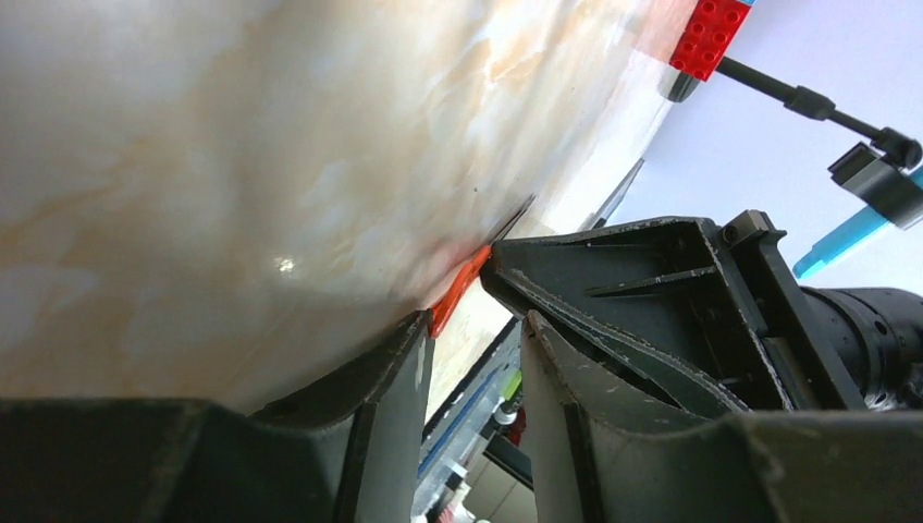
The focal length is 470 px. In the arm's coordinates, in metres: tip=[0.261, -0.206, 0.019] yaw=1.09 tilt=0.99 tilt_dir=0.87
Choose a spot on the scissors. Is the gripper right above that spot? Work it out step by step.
Scissors: at (443, 307)
Going straight down, the gripper lands at: (433, 299)
Gap right in the image ≈ 0.003 m
Gap up in the image ≈ -0.008 m
Image right, in the arm's axes = (cos(yaw), sin(yaw)) = (cos(1.09), sin(1.09)) = (0.462, 0.887)
Image up, in the arm's axes = (-sin(yaw), cos(yaw)) = (-0.887, 0.462)
Move = gap right × image right + gap up × image up = 0.003 × (0.462, 0.887) + (-0.008) × (-0.887, 0.462) = (0.008, -0.001) m
Target = tip + move = (0.261, -0.206) + (0.008, -0.001) = (0.269, -0.207) m
Distance to move = √(0.008² + (-0.001)²) = 0.008 m
Lined up (within 0.02 m)? 0.008 < 0.02, so yes
